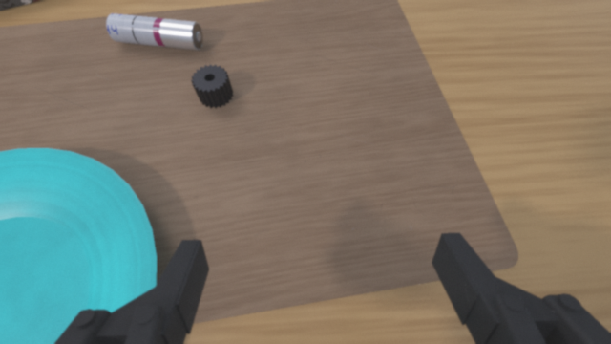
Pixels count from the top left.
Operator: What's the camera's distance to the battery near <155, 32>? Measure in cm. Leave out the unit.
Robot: 23.0
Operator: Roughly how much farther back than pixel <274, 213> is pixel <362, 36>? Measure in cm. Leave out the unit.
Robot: 7.2
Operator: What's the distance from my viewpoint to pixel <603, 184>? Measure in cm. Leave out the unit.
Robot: 19.1
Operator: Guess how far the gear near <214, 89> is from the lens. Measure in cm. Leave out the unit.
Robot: 20.2
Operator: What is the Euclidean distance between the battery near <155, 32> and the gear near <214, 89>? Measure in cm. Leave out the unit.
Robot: 8.1
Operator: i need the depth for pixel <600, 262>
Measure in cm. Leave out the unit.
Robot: 16.9
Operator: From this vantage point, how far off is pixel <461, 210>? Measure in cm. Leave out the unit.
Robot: 18.2
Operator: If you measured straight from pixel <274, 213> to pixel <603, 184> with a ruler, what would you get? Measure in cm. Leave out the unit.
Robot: 21.4
